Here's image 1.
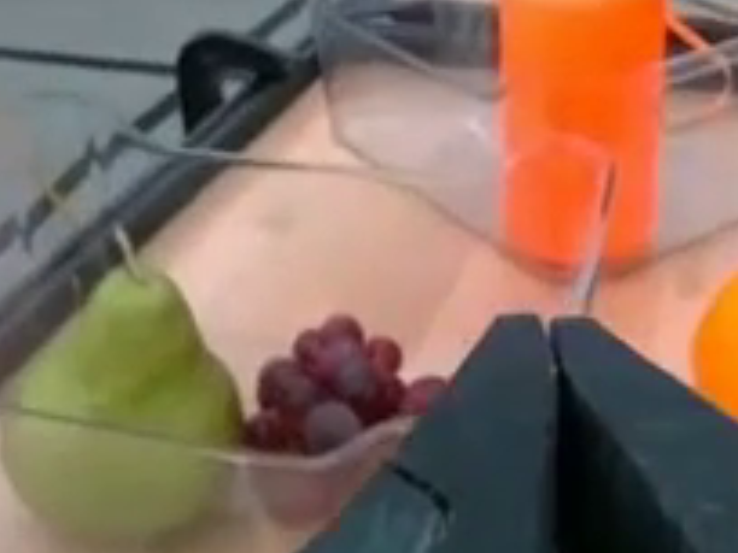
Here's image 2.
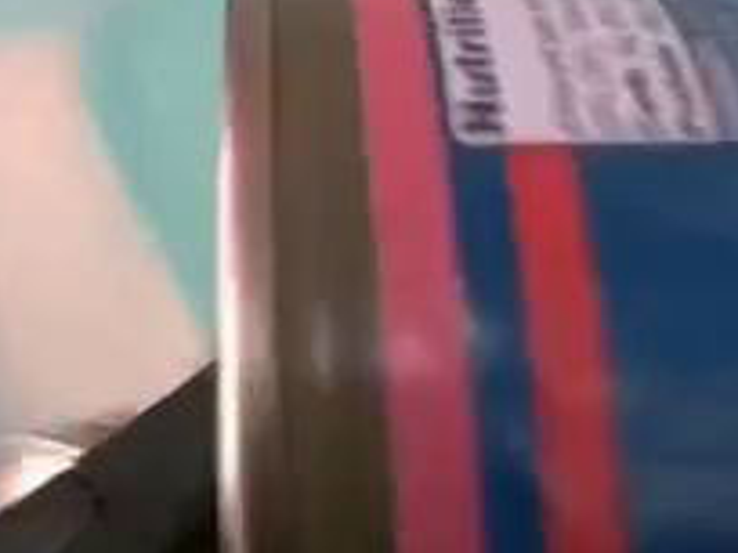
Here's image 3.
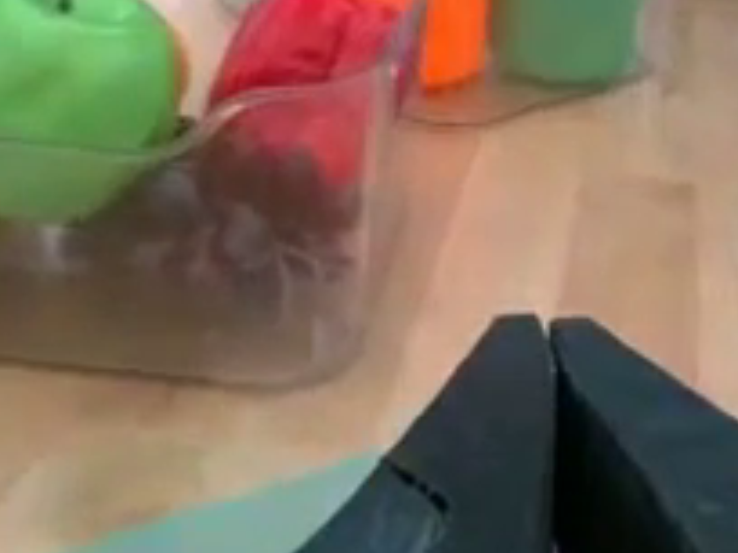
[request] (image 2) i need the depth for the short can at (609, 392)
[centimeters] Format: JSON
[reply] {"estimate_cm": 6.5}
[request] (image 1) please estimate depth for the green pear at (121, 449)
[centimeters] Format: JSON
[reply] {"estimate_cm": 34.6}
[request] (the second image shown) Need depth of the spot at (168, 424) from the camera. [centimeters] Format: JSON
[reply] {"estimate_cm": 8.5}
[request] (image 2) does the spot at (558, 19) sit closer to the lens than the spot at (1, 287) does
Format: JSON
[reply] {"estimate": true}
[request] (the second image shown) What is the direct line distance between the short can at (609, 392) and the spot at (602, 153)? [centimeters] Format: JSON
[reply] {"estimate_cm": 1.5}
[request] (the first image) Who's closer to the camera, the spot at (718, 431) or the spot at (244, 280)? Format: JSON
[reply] {"estimate": "spot at (718, 431)"}
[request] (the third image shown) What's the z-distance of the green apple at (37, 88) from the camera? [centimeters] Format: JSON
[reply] {"estimate_cm": 32.6}
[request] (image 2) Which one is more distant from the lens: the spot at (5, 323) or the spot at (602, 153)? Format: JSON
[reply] {"estimate": "spot at (5, 323)"}
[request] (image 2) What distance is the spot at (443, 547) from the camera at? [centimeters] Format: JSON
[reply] {"estimate_cm": 6.4}
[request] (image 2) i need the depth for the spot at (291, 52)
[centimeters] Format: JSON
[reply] {"estimate_cm": 7.7}
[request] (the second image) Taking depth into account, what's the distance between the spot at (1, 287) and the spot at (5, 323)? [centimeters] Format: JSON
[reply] {"estimate_cm": 1.1}
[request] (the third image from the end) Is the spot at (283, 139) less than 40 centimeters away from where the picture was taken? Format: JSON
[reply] {"estimate": false}
